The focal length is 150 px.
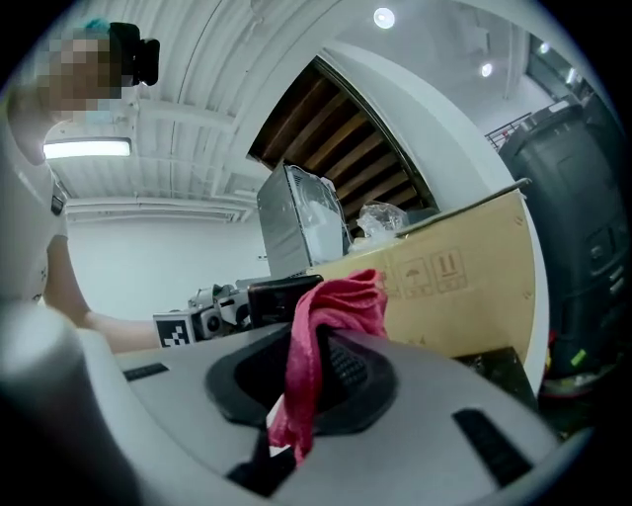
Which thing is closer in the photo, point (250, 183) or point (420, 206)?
point (420, 206)

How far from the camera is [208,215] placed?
7.160ft

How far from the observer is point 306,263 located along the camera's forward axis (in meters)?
0.868

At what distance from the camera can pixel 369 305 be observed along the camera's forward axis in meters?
0.109

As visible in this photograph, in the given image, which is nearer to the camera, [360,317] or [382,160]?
[360,317]

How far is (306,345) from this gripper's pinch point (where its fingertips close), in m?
0.019

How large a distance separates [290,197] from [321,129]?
40.88 inches

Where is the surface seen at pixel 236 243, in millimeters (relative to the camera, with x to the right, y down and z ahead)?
(-1281, -135, 2501)

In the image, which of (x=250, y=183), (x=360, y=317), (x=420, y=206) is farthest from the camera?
(x=250, y=183)

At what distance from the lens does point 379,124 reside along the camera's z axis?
117.2 centimetres

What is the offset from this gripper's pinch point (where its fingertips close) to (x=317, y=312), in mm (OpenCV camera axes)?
(13, -9, -5)

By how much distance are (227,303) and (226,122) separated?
5.768 feet

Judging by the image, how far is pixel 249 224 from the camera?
2.796 metres

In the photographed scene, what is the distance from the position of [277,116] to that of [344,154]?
0.875 m

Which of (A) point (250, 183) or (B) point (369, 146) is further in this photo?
(A) point (250, 183)

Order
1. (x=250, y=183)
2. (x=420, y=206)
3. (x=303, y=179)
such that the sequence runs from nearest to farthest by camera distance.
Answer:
(x=303, y=179)
(x=420, y=206)
(x=250, y=183)

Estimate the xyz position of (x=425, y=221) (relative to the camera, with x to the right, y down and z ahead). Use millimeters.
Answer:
(187, -47, 201)

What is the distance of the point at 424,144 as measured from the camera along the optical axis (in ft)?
2.136

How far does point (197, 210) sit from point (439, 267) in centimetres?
261.7

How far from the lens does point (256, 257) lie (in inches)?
104.74

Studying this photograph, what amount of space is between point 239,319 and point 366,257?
10.04 inches

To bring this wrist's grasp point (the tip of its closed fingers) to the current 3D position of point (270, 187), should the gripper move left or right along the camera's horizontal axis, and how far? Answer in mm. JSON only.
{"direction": "left", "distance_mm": 305}

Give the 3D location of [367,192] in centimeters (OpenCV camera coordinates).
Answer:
(81.2, -80.9, 188.2)

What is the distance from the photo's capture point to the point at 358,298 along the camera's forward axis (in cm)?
11.0

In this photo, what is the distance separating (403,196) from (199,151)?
2.686 meters

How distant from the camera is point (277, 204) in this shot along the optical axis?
1.057 m

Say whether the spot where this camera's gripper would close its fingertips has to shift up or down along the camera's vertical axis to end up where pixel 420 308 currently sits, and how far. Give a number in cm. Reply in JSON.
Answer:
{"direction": "down", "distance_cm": 5.3}
